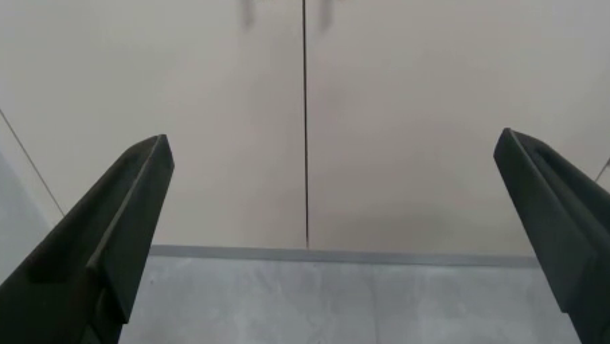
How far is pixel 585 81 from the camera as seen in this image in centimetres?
48.8

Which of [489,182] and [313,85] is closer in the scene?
[313,85]

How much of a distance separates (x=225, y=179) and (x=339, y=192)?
0.16 meters

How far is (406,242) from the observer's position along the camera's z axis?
0.70 m

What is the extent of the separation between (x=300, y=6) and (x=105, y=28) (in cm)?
20.5

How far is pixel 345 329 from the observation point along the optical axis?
0.74 m

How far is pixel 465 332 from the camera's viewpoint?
739mm

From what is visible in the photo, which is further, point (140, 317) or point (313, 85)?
point (140, 317)

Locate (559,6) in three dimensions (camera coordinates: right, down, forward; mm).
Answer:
(250, -163, 428)

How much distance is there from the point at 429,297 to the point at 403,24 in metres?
0.51

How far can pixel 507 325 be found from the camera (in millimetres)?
746

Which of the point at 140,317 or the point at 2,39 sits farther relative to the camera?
the point at 140,317

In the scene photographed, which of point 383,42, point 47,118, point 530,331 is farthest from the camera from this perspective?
point 530,331

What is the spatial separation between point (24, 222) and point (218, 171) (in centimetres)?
32.2

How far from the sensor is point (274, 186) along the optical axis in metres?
0.61

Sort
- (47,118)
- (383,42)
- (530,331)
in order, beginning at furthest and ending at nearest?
(530,331), (47,118), (383,42)

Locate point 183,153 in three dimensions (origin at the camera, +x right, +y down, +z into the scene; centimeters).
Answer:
(-16.0, -2.4, 57.5)

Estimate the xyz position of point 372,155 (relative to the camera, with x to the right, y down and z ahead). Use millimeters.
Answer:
(87, -22, 570)

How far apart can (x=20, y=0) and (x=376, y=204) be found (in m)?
0.49

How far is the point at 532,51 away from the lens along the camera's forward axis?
1.520ft

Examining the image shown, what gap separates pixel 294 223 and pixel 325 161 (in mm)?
137

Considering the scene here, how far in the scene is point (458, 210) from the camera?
64.8 centimetres

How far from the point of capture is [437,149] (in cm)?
56.1
